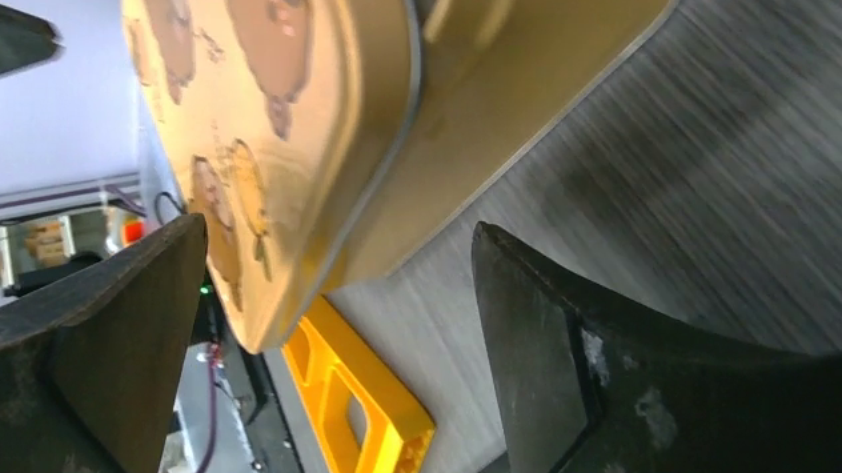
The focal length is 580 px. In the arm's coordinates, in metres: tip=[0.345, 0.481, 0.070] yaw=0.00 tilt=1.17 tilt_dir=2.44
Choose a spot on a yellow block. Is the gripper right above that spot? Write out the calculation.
Yellow block: at (337, 368)
Spot straight below the gripper: (335, 229)
Error right in the picture: about -0.078 m
Error up in the picture: about -0.100 m
Picture right, in the arm's axes = (cos(yaw), sin(yaw)) = (cos(0.00), sin(0.00)) = (1.000, 0.000)
Picture up, in the arm's axes = (-sin(yaw), cos(yaw)) = (0.000, 1.000)
Move = error right * picture right + error up * picture up = -0.078 * (1.000, 0.000) + (-0.100) * (0.000, 1.000) = (-0.078, -0.100) m
New position = tip + move = (0.345, 0.481) + (-0.078, -0.100) = (0.267, 0.381) m
Length of the move = sqrt((-0.078)^2 + (-0.100)^2) = 0.127 m
Lined up (within 0.02 m)? 0.127 >= 0.02, so no
